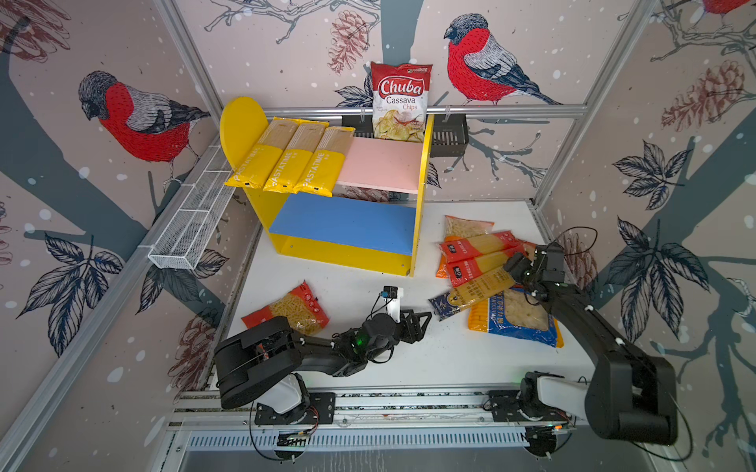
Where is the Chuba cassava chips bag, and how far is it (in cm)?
(400, 91), 85.8 cm
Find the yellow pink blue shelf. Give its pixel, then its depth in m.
(372, 218), 0.997 m
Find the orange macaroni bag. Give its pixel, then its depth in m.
(455, 227), 1.092 m
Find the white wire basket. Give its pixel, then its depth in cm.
(178, 247), 70.6 cm
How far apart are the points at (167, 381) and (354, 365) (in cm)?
51.0
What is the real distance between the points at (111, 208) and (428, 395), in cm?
87.1
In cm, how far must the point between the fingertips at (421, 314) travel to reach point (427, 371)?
16.5
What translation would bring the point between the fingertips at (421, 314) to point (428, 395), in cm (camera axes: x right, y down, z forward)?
1.5, 21.0, -3.4
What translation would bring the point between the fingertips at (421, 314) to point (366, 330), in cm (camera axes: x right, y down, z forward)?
-14.3, -2.1, -18.6
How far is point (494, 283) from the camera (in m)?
0.90
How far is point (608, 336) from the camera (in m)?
0.48
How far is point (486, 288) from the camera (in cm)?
89.8
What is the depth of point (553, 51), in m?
0.83
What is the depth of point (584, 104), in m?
0.93
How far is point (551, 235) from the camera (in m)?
1.18
